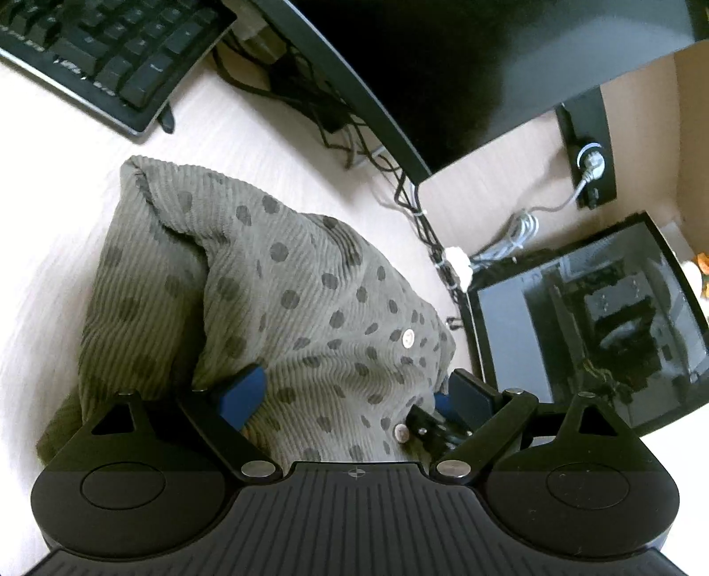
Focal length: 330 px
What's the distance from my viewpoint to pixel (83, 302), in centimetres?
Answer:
10.0 cm
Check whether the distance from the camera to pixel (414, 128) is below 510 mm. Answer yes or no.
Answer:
yes
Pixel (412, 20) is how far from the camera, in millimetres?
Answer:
150 mm
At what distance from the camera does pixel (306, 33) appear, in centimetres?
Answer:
15.1 cm
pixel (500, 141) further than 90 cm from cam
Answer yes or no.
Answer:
no
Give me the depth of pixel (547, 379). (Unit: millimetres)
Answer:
437 mm
